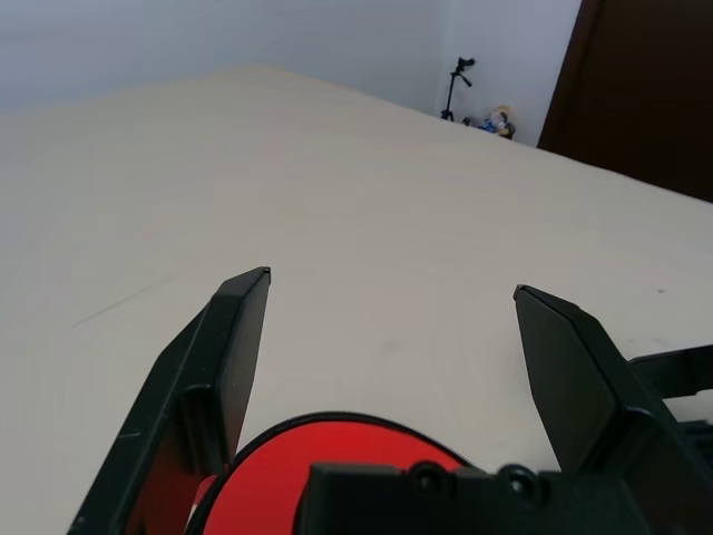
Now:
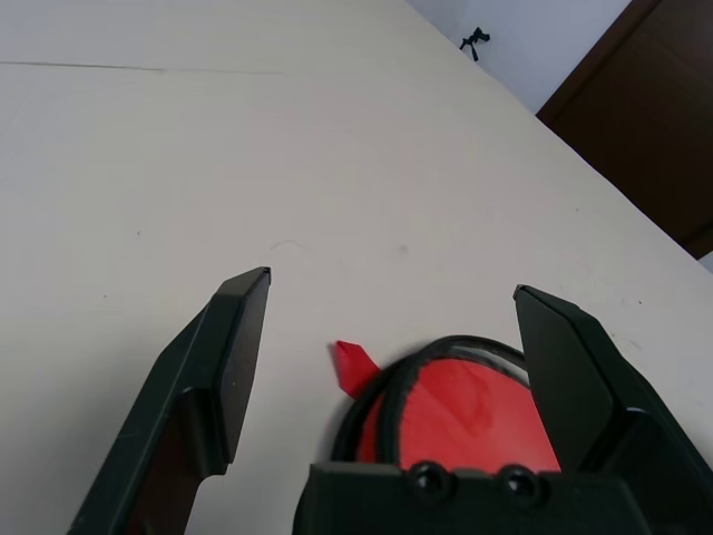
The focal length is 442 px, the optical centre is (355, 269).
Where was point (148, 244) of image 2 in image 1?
hidden
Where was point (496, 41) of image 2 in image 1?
[482, 63]
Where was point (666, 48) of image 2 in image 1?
out of view
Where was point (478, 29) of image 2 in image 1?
[461, 59]
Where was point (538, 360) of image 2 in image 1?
on the gripper
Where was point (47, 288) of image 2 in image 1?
hidden
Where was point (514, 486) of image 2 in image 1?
on the gripper
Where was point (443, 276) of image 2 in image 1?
[442, 362]
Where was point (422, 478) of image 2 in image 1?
on the gripper
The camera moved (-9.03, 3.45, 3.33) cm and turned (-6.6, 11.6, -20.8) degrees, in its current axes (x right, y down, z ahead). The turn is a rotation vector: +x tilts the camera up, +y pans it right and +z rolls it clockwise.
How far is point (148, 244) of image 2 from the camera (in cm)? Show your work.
In image 1: hidden, so can't triangulate
Estimated depth ≈ 22.7 cm
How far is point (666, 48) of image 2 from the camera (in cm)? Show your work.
In image 1: out of view, so can't triangulate
Estimated depth ≈ 116.8 cm
